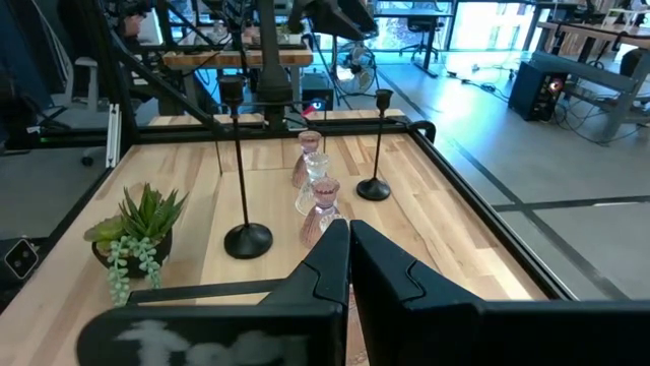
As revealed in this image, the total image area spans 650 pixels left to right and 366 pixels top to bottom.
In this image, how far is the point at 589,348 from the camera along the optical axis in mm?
36

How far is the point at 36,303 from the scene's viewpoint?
0.43 meters

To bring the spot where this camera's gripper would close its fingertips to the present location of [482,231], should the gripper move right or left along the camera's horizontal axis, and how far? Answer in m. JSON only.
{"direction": "right", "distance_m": 0.270}

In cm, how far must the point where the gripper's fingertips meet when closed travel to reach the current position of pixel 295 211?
43.8

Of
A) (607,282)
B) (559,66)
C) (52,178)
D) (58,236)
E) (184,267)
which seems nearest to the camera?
(184,267)

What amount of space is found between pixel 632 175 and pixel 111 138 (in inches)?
127.49

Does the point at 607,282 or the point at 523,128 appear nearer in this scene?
the point at 607,282

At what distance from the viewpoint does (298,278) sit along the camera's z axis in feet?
0.22

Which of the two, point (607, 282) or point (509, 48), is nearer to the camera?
point (607, 282)

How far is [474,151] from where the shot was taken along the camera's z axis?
2688 mm

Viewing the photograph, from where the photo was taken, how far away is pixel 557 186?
2.27 metres

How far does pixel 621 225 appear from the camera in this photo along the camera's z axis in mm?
1938

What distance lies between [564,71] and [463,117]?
3.067ft

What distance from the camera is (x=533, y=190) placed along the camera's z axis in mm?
2232

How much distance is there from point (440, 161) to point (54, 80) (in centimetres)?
415.8

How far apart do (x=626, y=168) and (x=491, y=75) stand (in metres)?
2.21

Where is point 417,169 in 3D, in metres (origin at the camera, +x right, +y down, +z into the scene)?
(0.217, -0.033, 0.753)

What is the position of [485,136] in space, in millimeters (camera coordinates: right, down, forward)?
(1460, -421, 2937)

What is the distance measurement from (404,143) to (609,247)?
1689 millimetres

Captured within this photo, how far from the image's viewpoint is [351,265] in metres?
0.09

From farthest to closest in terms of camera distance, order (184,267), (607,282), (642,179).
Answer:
(642,179)
(607,282)
(184,267)

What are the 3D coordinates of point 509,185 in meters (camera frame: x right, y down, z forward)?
(1.293, 0.011, 2.275)

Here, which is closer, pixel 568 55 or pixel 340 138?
pixel 340 138

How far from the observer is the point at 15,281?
17.61 inches

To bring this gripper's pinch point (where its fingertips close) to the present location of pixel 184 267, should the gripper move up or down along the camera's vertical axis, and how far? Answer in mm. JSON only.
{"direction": "down", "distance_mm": 107}

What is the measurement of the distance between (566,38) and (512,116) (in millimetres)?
1003

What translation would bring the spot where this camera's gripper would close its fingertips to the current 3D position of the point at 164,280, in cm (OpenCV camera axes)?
(-23.8, 12.0, 36.5)
